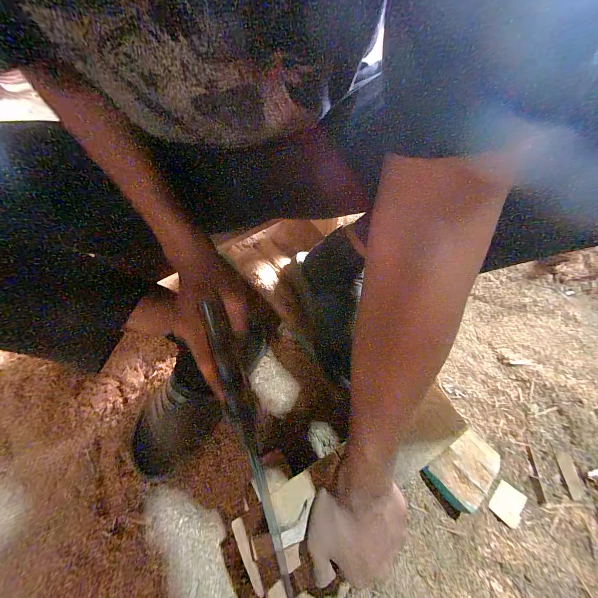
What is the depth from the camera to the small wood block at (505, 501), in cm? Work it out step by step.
Opposite edges: (516, 489), (499, 520)
True size across the line of sight ≈ 4.4 cm
Apparent size = sqrt((516 - 499)^2 + (520 - 489)^2) = 35 px
Focal length ≈ 290 px
Depth = focal length * true size / apparent size = 290 * 4.4 / 35 = 36.5 cm
